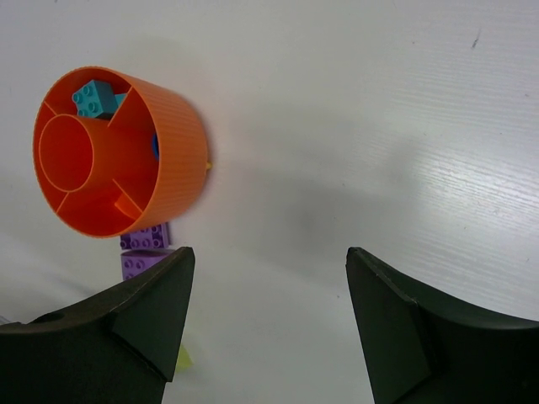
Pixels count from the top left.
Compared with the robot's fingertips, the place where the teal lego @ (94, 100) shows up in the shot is higher.
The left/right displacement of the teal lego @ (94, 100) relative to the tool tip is 15.9 centimetres left.
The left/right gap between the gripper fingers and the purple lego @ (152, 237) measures 13.2 centimetres left.
